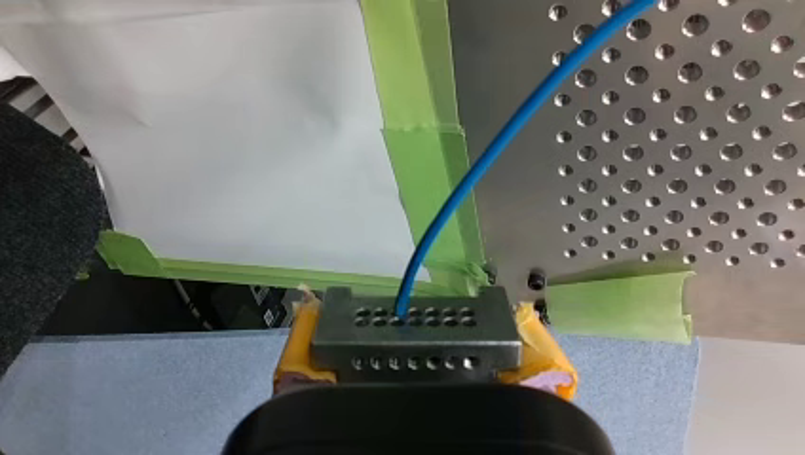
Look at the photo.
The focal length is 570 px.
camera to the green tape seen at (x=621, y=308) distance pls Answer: 12.8 in
